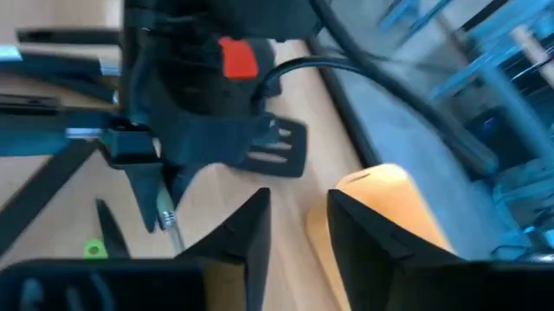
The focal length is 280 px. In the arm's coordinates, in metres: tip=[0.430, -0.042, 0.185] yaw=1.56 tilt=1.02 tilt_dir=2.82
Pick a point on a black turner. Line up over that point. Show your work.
Black turner: at (281, 148)
Going straight down, the gripper lands at: (189, 282)
Offset right in the image ≈ 0.078 m
Offset up in the image ≈ 0.154 m
Image right, in the arm's axes = (cos(yaw), sin(yaw)) = (cos(1.56), sin(1.56)) = (0.011, 1.000)
Image up, in the arm's axes = (-sin(yaw), cos(yaw)) = (-1.000, 0.011)
Move = offset right · image right + offset up · image up = 0.078 · (0.011, 1.000) + 0.154 · (-1.000, 0.011) = (-0.153, 0.080) m
Goal = tip + move = (0.430, -0.042) + (-0.153, 0.080) = (0.277, 0.038) m
Distance to move = √((-0.153)² + 0.080²) = 0.173 m
Lined up to begin with (within 0.02 m)? 0.173 ≥ 0.02, so no
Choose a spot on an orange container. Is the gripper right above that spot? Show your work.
Orange container: at (390, 207)
Going straight down, the gripper lands at: (189, 282)
Offset right in the image ≈ 0.265 m
Offset up in the image ≈ 0.118 m
Image right, in the arm's axes = (cos(yaw), sin(yaw)) = (cos(1.56), sin(1.56)) = (0.011, 1.000)
Image up, in the arm's axes = (-sin(yaw), cos(yaw)) = (-1.000, 0.011)
Move = offset right · image right + offset up · image up = 0.265 · (0.011, 1.000) + 0.118 · (-1.000, 0.011) = (-0.115, 0.266) m
Goal = tip + move = (0.430, -0.042) + (-0.115, 0.266) = (0.315, 0.224) m
Distance to move = √((-0.115)² + 0.266²) = 0.290 m
Lined up (within 0.02 m)? 0.290 ≥ 0.02, so no
